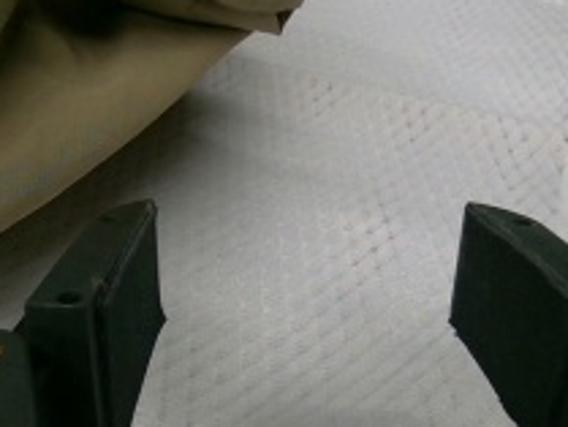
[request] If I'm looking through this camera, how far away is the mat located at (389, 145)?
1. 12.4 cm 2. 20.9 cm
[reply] 2
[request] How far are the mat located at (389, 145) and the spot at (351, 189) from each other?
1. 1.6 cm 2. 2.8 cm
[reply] 2
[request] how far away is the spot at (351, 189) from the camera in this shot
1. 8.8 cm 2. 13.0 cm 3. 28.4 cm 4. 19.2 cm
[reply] 4
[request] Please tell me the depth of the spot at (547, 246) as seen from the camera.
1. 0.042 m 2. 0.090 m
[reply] 2
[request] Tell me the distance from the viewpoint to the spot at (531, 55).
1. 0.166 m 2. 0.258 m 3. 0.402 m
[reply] 2
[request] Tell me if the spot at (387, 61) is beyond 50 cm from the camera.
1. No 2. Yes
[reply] 1
